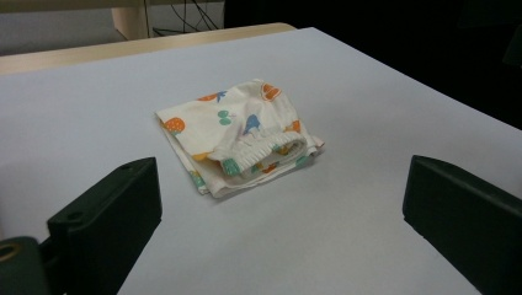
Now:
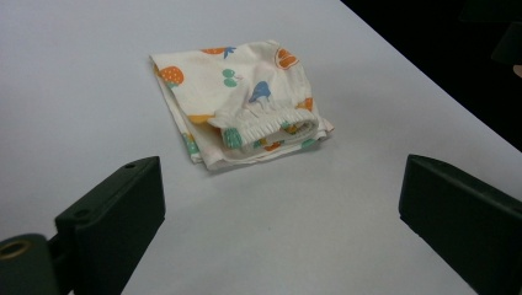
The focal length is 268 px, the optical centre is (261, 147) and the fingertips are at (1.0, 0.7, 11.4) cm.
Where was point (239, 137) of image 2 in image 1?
[236, 165]
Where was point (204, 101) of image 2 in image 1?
[205, 141]
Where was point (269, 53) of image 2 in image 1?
[255, 90]
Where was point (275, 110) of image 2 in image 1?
[265, 136]
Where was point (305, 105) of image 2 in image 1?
[293, 127]
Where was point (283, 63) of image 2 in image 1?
[269, 95]
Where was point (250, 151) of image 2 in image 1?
[249, 176]
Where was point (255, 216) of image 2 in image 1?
[261, 232]
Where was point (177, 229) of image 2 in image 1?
[193, 252]
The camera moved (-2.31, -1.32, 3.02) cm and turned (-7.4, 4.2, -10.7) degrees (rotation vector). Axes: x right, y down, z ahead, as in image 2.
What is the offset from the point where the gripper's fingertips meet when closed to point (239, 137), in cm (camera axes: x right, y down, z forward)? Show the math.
Same point in image 1: (236, 165)
Lens distortion: small
Corrected for the turn = (236, 165) rotated by (7.4, -4.2, 10.7) degrees = (216, 124)
Disparity in x = 216 - 239 = -23 px
Pixels from centre = 216 - 261 = -45 px
Depth = (focal length * move right - pixels from centre * move ahead) / disparity = (268 * (-2.31) - (-45) * 3.02) / (-23) = (-619.08 - (-135.9)) / (-23) = -483.18 / (-23) = 21.0 cm
Right of the camera = (x - centre x) * depth / focal length = (239 - 261) * 21.0 / 268 = -1.7 cm
Down from the camera = (y - centre y) * depth / focal length = (137 - 147) * 21.0 / 268 = -0.8 cm
Offset = (right, down, depth) - fingertips = (-1.7, -0.8, 21.0) - (1.0, 0.7, 11.4) = (-2.7, -1.5, 9.6) cm
Would closing now pinch that exact spot? no
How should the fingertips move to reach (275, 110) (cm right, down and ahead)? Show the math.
Same point in image 1: (265, 136)
Lens distortion: small
Corrected for the turn = (265, 136) rotated by (7.4, -4.2, 10.7) degrees = (251, 100)
Disparity in x = 251 - 275 = -24 px
Pixels from centre = 251 - 261 = -10 px
Depth = (focal length * move right - pixels from centre * move ahead) / disparity = (268 * (-2.31) - (-10) * 3.02) / (-24) = (-619.08 - (-30.2)) / (-24) = -588.88 / (-24) = 24.5 cm
Right of the camera = (x - centre x) * depth / focal length = (275 - 261) * 24.5 / 268 = 1.3 cm
Down from the camera = (y - centre y) * depth / focal length = (110 - 147) * 24.5 / 268 = -3.4 cm
Offset = (right, down, depth) - fingertips = (1.3, -3.4, 24.5) - (1.0, 0.7, 11.4) = (0.3, -4.1, 13.1) cm
Would closing now pinch that exact spot? no
